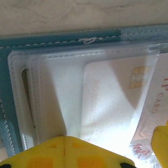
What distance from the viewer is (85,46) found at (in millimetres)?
72

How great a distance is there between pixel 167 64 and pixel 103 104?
0.116 feet

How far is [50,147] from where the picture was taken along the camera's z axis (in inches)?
2.96

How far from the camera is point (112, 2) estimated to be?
0.070 m

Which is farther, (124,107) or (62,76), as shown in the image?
(124,107)

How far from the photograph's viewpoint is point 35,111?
76mm

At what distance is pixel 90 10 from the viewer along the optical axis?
0.069 metres

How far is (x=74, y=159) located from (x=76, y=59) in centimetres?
3.9

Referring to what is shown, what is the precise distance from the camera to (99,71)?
0.249 feet

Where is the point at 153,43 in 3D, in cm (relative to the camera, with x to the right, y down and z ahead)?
(3.1, -1.8, 8.2)

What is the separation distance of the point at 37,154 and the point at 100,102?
37 mm

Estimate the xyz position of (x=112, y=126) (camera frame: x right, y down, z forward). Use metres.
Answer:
(0.016, 0.023, 0.097)

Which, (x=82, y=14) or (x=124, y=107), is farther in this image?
(x=124, y=107)

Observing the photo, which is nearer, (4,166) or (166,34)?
(4,166)

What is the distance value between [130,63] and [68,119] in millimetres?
39

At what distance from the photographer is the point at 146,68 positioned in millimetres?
83

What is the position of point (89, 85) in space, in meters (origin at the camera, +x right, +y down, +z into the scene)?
(0.002, 0.001, 0.078)

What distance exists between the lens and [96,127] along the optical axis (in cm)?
9.4

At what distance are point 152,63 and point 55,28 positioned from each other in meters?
0.047

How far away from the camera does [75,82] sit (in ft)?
0.244

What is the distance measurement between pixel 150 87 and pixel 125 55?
2.4cm
